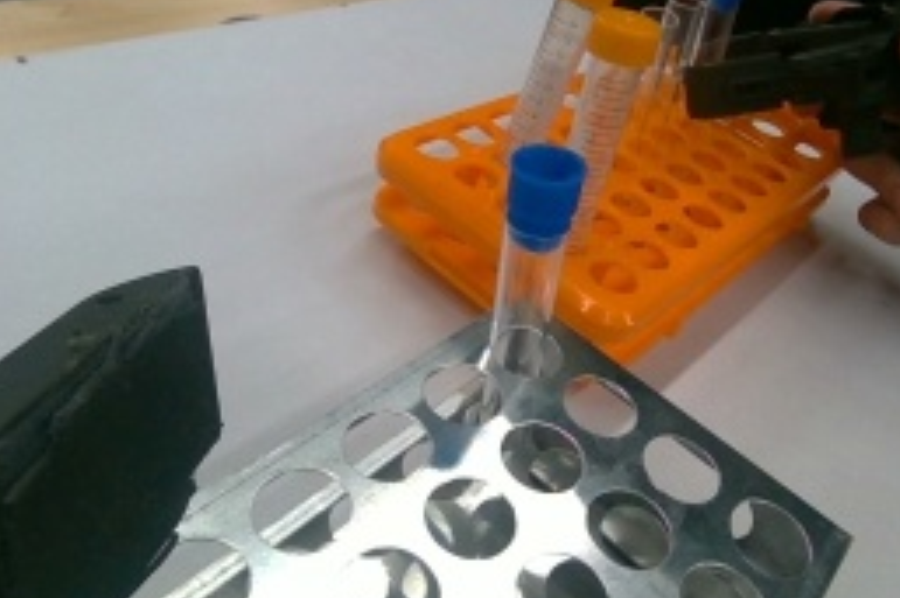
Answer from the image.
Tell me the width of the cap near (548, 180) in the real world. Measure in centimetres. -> About 1.4 centimetres across.
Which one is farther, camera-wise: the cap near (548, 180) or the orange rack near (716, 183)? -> It's the orange rack.
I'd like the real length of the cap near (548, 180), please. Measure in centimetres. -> I'd put the cap near (548, 180) at 2.2 centimetres.
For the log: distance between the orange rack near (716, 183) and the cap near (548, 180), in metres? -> Around 0.191 metres, point to point.
